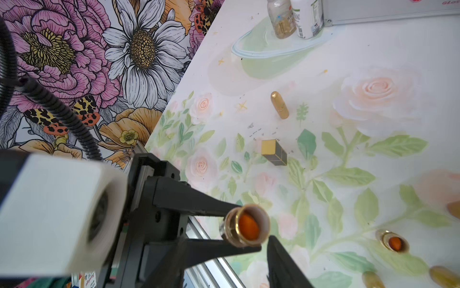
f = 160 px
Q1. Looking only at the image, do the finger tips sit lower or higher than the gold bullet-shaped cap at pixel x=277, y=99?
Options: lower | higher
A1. lower

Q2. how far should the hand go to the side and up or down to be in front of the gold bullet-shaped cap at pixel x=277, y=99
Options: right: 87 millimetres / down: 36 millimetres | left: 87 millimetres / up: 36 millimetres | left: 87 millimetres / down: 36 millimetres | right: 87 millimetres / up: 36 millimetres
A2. right: 87 millimetres / up: 36 millimetres

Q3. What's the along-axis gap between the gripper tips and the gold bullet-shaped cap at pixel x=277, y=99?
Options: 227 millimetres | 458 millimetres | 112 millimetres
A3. 227 millimetres

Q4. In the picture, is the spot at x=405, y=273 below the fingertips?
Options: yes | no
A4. yes

